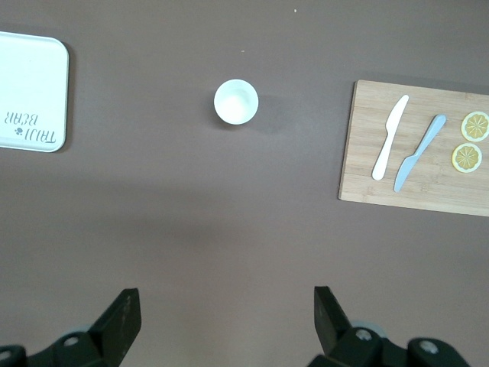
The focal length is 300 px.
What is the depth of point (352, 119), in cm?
57.8
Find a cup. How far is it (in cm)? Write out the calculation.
Position in the image: (237, 97)
Edges: (236, 79), (236, 124)
Size in the image = 124 − 79 = 45 px
Actual size ≈ 7.6 cm
Distance from the camera = focal length × actual size / size in the image = 300 × 7.6 / 45 = 50.7 cm
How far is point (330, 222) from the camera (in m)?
0.614
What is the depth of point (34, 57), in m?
0.576
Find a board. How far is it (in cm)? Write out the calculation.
Position in the image: (435, 186)
Edges: (413, 207), (427, 88)
Size in the image = √((427 − 413)² + (207 − 88)²) = 120 px
Actual size ≈ 23.7 cm
Distance from the camera = focal length × actual size / size in the image = 300 × 23.7 / 120 = 59.2 cm
